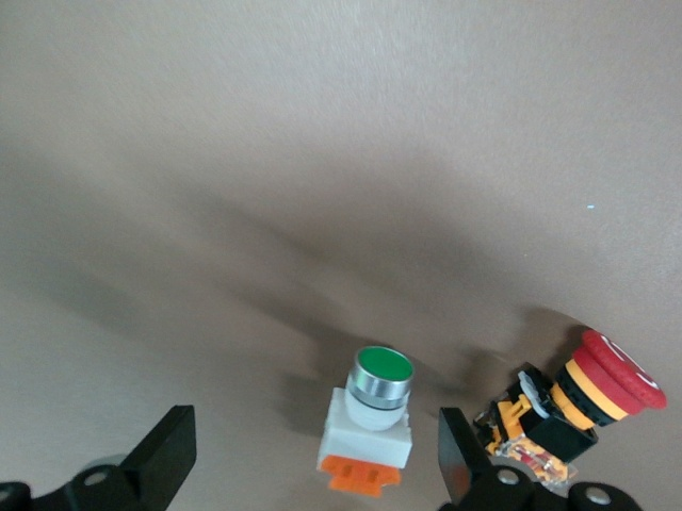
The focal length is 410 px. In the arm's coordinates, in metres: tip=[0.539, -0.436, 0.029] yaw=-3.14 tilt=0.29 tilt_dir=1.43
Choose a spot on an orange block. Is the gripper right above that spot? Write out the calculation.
Orange block: pixel (363, 478)
Where the gripper would land: (326, 359)
Error right in the picture: about 0.018 m
Error up in the picture: about -0.045 m
Picture right, in the arm's axes = (cos(yaw), sin(yaw)) = (cos(-3.14), sin(-3.14)) = (-1.000, -0.002)
Picture up, in the arm's axes = (-sin(yaw), cos(yaw)) = (0.002, -1.000)
Move = error right * picture right + error up * picture up = 0.018 * (-1.000, -0.002) + (-0.045) * (0.002, -1.000) = (-0.018, 0.045) m
Goal = tip + move = (0.539, -0.436) + (-0.018, 0.045) = (0.521, -0.391) m
Length of the move = sqrt((-0.018)^2 + 0.045^2) = 0.048 m
Lined up (within 0.02 m)? 0.048 >= 0.02, so no
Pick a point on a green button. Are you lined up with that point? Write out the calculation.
Green button: pixel (382, 362)
Where the gripper would land: (326, 359)
Error right in the picture: about 0.026 m
Error up in the picture: about 0.007 m
Picture right, in the arm's axes = (cos(yaw), sin(yaw)) = (cos(-3.14), sin(-3.14)) = (-1.000, -0.002)
Picture up, in the arm's axes = (-sin(yaw), cos(yaw)) = (0.002, -1.000)
Move = error right * picture right + error up * picture up = 0.026 * (-1.000, -0.002) + 0.007 * (0.002, -1.000) = (-0.026, -0.007) m
Goal = tip + move = (0.539, -0.436) + (-0.026, -0.007) = (0.513, -0.443) m
Length of the move = sqrt((-0.026)^2 + (-0.007)^2) = 0.027 m
Lined up (within 0.02 m)? 0.027 >= 0.02, so no
